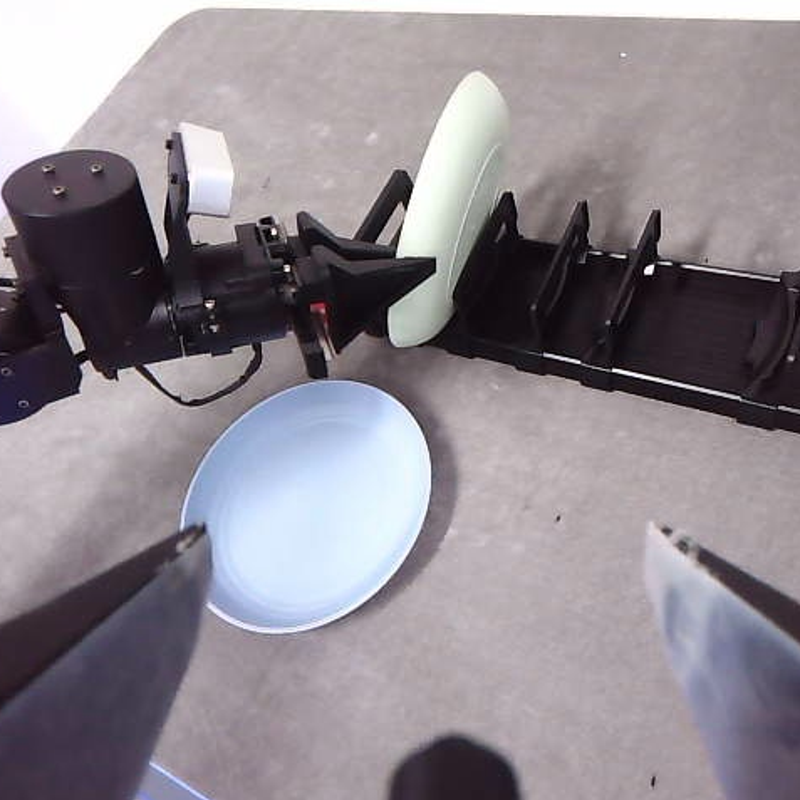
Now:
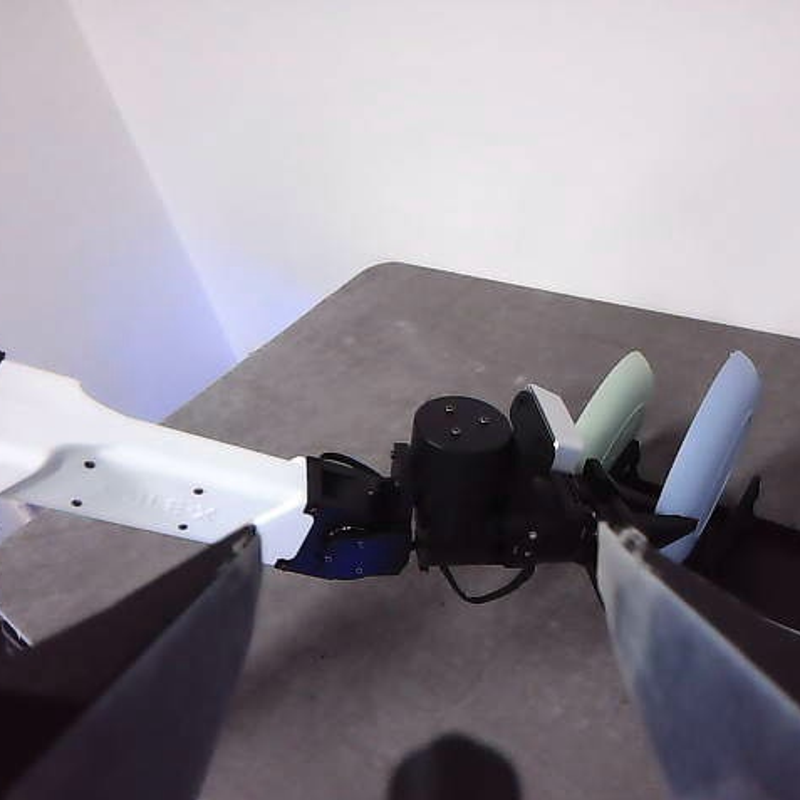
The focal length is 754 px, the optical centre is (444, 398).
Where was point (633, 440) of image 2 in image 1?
[504, 192]
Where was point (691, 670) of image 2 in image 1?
on the gripper
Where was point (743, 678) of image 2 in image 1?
on the gripper
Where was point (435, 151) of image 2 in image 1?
out of view
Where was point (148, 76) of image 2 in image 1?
out of view
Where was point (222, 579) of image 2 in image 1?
on the gripper
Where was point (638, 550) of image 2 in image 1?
on the gripper
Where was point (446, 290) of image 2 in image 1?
[271, 35]
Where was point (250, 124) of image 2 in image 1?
out of view
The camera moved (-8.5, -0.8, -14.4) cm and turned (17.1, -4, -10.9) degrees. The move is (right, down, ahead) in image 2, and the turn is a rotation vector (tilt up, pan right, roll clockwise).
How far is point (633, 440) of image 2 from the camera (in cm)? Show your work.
Same point in image 1: (504, 192)
Lens distortion: small
Without the rotation = (504, 192) rotated by (-17.1, 4, 10.9) degrees = (571, 439)
Shift in x = 571 - 633 = -62 px
Pixels from centre = 571 - 444 = 127 px
Depth = (focal length * move right - pixels from centre * move ahead) / shift = (754 * (-8.5) - 127 * (-14.4)) / (-62) = (-6409 - (-1828.8)) / (-62) = -4580.2 / (-62) = 73.9 cm
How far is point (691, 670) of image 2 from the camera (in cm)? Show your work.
Same point in image 1: it moves with the camera, so can't triangulate
Estimated depth: about 10.1 cm
